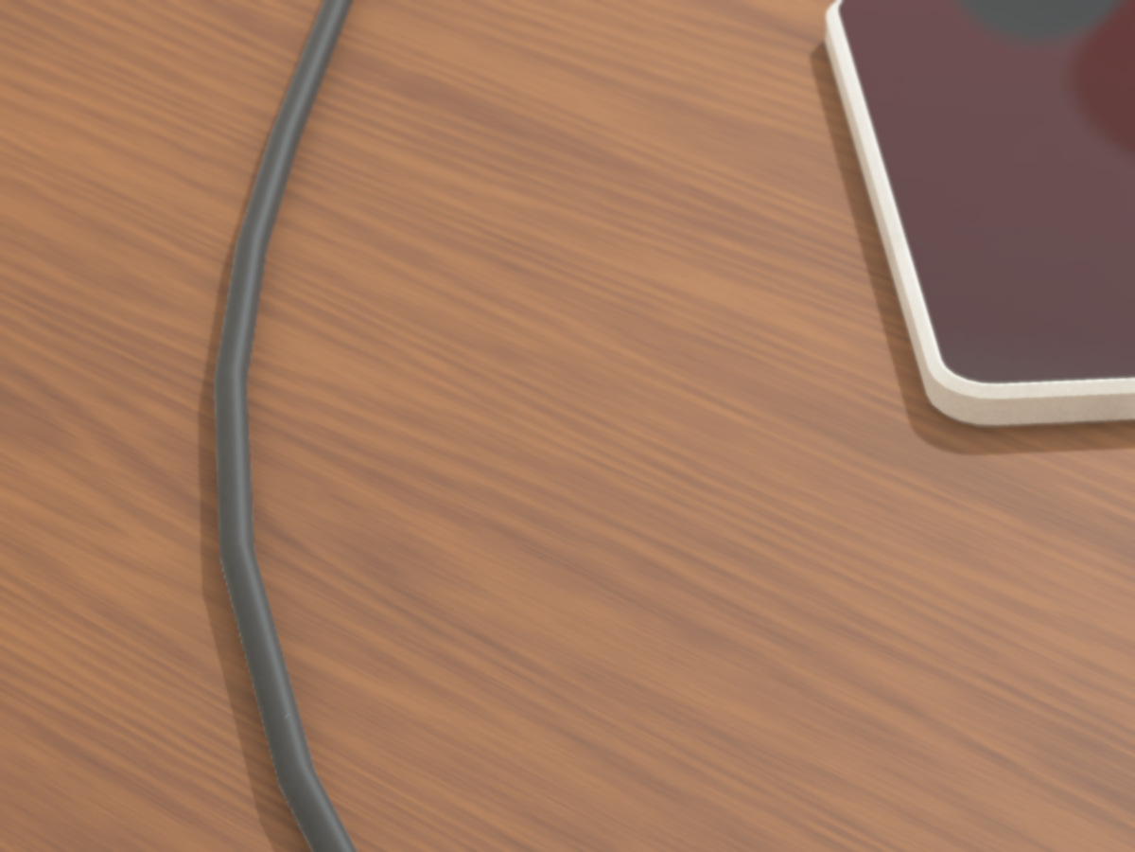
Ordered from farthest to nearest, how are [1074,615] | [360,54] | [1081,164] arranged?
1. [360,54]
2. [1081,164]
3. [1074,615]

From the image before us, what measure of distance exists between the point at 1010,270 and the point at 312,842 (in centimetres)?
17.8

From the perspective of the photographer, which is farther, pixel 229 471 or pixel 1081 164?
pixel 1081 164

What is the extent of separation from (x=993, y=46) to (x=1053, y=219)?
0.211 ft

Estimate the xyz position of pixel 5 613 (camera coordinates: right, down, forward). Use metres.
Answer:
(-0.084, 0.028, 0.510)

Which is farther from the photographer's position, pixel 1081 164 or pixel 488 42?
pixel 488 42

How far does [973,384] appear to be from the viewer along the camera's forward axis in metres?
0.546

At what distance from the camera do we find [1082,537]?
52.5cm

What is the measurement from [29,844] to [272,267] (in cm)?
15.4

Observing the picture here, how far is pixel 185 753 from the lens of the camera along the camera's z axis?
483 millimetres

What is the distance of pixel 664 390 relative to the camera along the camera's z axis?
560 mm

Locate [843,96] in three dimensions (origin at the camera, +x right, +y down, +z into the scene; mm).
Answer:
(52, -62, 638)

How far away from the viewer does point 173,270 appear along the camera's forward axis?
593mm

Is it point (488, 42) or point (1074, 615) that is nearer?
point (1074, 615)

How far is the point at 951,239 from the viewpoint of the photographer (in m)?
0.584

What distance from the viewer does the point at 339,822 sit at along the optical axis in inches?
18.21

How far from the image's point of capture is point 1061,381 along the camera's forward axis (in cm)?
54.7

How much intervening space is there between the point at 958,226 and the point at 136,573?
160 mm

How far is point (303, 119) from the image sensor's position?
629 millimetres

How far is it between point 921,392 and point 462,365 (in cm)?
7.6

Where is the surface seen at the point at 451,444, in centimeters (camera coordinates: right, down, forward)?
(-1.9, 0.3, 54.7)

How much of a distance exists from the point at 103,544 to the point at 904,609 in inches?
4.84

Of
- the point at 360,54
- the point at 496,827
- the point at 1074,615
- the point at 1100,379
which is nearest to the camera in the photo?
the point at 496,827
